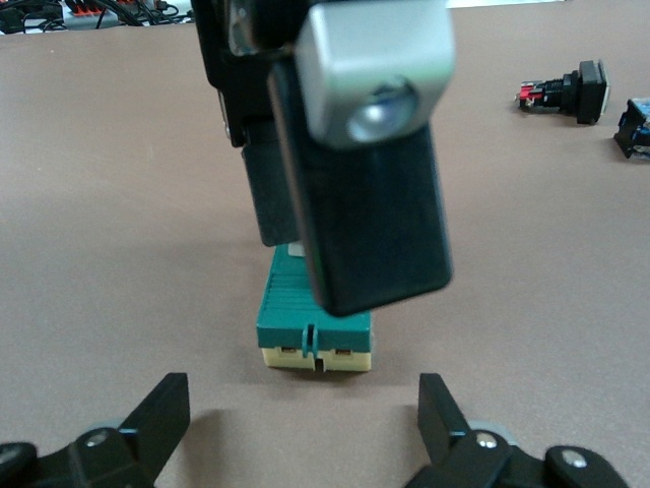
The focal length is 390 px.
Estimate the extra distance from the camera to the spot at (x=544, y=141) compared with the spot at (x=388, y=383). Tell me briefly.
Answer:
Looks like 137mm.
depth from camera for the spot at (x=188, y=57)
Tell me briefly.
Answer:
Approximately 502mm.
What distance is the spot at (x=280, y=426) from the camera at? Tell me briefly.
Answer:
Roughly 146mm from the viewpoint.
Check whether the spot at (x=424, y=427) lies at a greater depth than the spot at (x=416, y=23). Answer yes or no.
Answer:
yes
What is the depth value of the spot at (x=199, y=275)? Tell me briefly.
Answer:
209mm from the camera.
